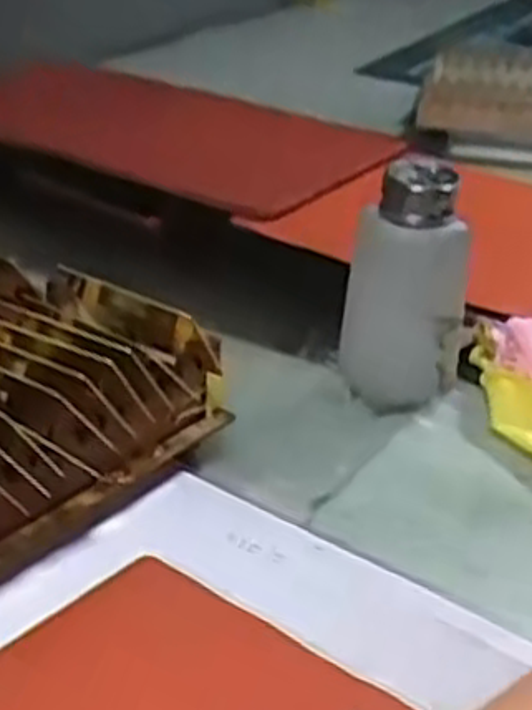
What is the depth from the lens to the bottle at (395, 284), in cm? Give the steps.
Edge pixels: (425, 156), (390, 412)
Physical size across the line of sight ~ 14.1 cm
Size in the image = sqrt((425 - 390)**2 + (412 - 156)**2) = 258 px
Focal length ~ 1070 px
Depth = focal length * physical size / size in the image = 1070 * 14.1 / 258 = 58.5 cm
